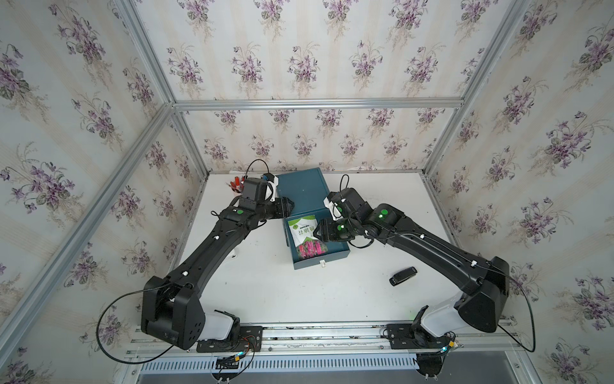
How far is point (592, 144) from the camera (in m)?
0.570
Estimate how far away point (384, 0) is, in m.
0.743
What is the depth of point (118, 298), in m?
0.380
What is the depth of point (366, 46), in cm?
83.6
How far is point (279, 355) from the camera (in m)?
0.723
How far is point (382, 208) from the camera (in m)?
0.545
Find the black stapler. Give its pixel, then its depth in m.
(407, 273), 0.837 m
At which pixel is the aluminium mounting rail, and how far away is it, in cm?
(409, 338), 74.0 cm
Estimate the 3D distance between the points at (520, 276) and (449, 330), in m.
0.391
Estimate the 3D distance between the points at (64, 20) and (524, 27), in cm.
126.9
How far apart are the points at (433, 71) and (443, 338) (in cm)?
94.0
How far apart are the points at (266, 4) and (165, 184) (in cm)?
74.3
